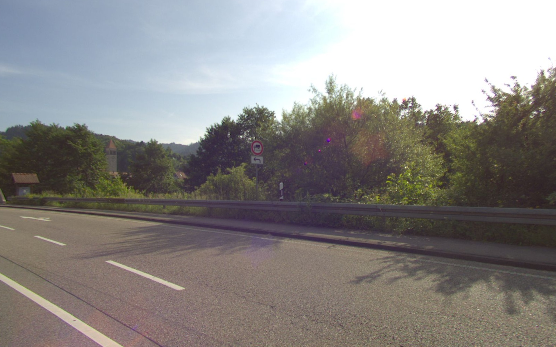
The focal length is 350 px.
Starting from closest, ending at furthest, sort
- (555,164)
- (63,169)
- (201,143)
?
(555,164)
(201,143)
(63,169)

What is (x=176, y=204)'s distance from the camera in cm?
1668

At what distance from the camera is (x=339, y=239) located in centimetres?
832

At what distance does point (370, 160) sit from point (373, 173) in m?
1.96

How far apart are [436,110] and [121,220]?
31611 millimetres

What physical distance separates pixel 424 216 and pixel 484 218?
1.31m

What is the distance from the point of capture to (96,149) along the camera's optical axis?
51942 millimetres

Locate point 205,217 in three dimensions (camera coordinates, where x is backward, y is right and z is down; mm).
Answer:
(-14787, -3091, 1810)

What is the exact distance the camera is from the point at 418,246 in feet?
24.0

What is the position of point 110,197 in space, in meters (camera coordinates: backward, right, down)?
(-26.05, -12.59, 1.76)

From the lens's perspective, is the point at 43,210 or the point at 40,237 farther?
the point at 43,210

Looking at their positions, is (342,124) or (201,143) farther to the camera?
(201,143)

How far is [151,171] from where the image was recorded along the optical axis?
44.6 meters

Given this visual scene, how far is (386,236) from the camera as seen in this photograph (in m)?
8.62

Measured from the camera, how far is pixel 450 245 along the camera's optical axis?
725cm

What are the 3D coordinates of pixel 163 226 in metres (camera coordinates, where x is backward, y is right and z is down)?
(-13.13, -4.36, 1.95)

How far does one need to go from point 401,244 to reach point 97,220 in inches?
554

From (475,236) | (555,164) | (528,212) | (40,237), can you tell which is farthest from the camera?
(40,237)

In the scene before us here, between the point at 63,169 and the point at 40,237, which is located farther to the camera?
the point at 63,169

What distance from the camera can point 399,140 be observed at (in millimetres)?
14668

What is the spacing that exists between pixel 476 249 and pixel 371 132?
302 inches

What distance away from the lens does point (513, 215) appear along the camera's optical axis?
23.9ft

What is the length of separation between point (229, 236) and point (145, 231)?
3485mm
